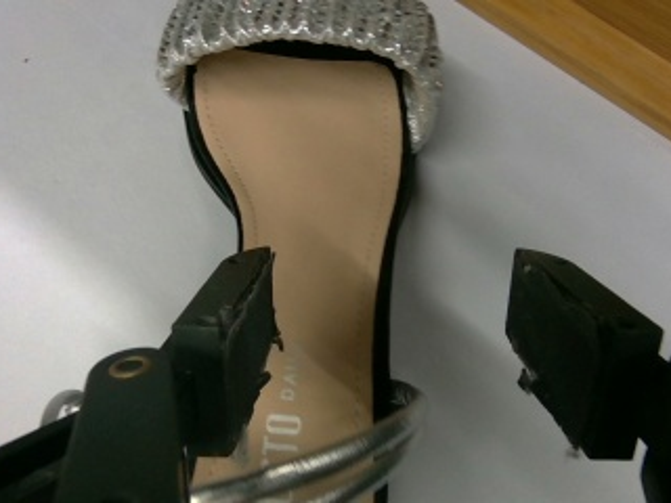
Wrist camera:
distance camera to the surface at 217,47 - 147 mm.
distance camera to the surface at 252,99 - 168 mm.
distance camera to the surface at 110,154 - 187 mm.
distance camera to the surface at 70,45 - 197 mm.
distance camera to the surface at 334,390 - 123 mm.
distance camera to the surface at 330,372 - 125 mm.
